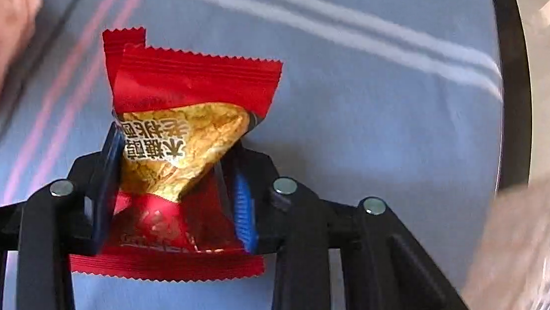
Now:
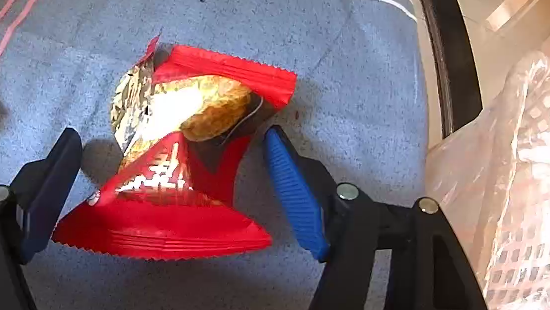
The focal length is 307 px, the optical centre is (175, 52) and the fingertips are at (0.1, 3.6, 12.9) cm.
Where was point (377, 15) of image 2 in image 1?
[470, 105]
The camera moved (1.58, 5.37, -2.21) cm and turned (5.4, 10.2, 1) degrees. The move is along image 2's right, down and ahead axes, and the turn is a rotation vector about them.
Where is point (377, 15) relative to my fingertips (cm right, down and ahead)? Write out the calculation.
Match in image 1: (470, 105)
Lens distortion: too large to triangulate
Depth ≈ 14.9 cm
Right of the camera ≈ 11.7 cm
Down from the camera ≈ -2.1 cm
From the fingertips = (right, down, depth) - fingertips = (11.7, -2.1, 14.9) - (0.1, 3.6, 12.9) = (11.6, -5.7, 2.0) cm
Between the fingers? no
